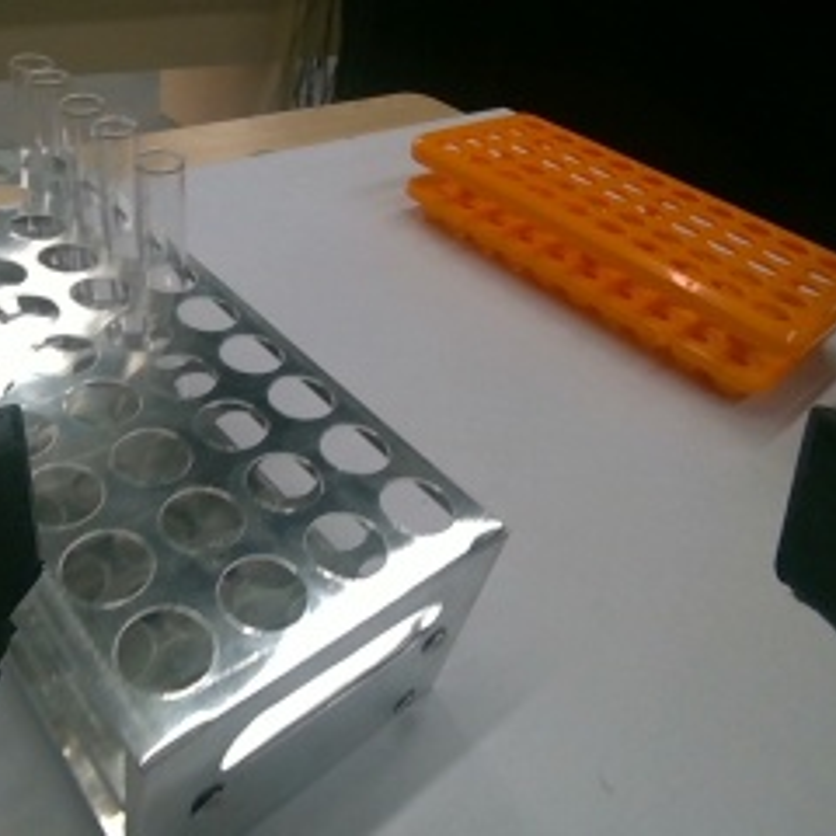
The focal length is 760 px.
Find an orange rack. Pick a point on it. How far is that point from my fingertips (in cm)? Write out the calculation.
Where the fingertips would meet: pixel (394, 431), depth ≈ 11.2 cm
Orange rack: pixel (729, 294), depth ≈ 36.4 cm
Ahead = object depth - fingertip depth = 36.4 - 11.2 = 25.2 cm
Right of the fingertips ≈ 18.5 cm
Down from the fingertips ≈ -6.2 cm
Total distance = √(ahead² + right² + down²) = √(25.2² + 18.5² + (-6.2)²) = 31.9 cm
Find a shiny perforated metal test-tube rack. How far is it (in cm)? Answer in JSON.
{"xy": [269, 552], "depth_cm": 16.8}
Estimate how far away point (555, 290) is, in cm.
42.8
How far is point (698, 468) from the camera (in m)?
0.33
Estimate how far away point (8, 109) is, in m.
2.17
